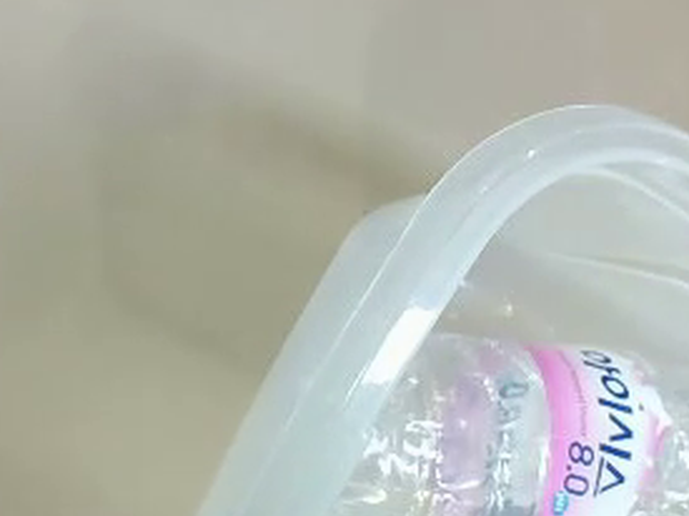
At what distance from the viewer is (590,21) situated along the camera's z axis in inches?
14.56

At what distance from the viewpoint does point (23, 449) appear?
1.059 ft

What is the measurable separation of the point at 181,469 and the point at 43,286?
3.57 inches

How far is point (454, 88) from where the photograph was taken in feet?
1.163

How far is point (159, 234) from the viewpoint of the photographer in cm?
32.6

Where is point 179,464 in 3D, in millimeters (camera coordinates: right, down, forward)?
(-64, 80, 343)

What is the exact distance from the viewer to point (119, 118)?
0.316 m

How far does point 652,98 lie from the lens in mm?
385

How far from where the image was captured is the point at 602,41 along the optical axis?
37.3 centimetres

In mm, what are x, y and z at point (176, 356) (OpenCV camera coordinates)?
(-63, 37, 336)

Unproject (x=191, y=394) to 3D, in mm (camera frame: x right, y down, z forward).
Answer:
(-58, 52, 340)

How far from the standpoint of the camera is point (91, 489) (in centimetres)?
33.4

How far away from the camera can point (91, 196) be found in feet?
1.039
